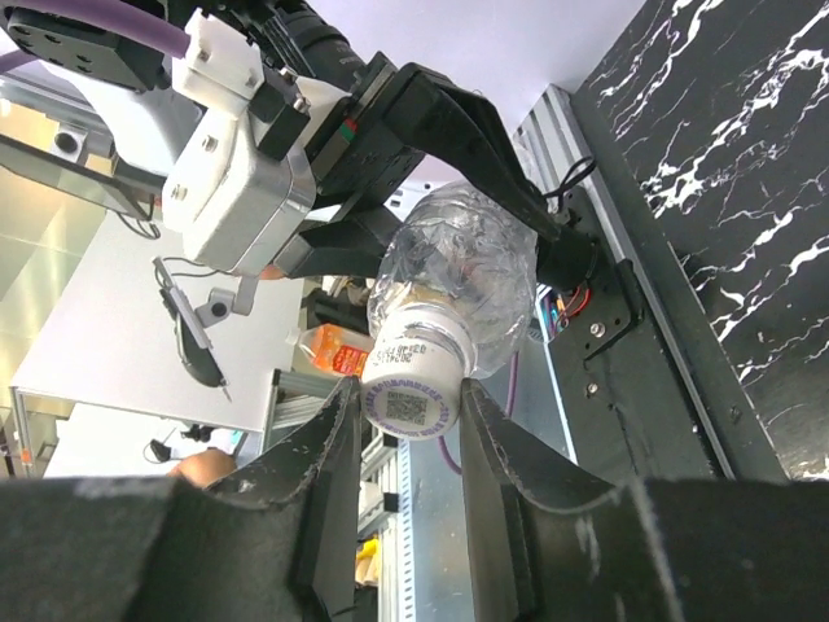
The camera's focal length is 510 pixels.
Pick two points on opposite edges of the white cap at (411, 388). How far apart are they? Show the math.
Actual size ≈ 3.9 cm
Endpoints: (400, 437), (430, 310)
Size in pixels = √((430 - 400)² + (437 - 310)²) = 130 px
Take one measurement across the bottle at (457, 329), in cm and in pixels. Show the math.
Actual size ≈ 5.8 cm
Endpoints: (379, 272), (502, 363)
Size in pixels = √((502 - 379)² + (363 - 272)²) = 153 px
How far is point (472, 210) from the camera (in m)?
0.21
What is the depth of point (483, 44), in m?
0.65
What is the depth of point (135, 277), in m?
2.35
